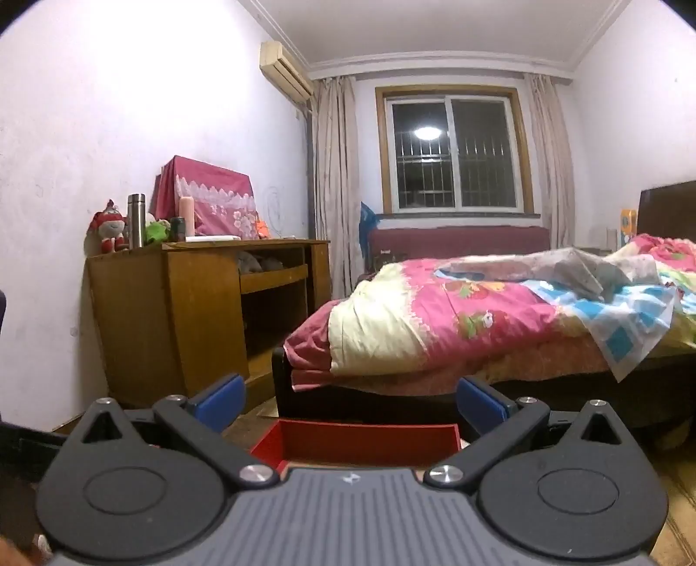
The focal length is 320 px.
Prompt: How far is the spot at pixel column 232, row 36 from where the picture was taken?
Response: 1.424 metres.

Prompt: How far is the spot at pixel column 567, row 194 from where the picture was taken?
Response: 2.504 metres.

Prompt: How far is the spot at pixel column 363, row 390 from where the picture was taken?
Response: 0.612 metres.

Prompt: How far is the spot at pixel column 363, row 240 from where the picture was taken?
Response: 2.962 metres.

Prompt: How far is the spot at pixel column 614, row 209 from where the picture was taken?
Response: 2.091 metres.

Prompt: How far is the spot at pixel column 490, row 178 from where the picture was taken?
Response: 2.921 metres.

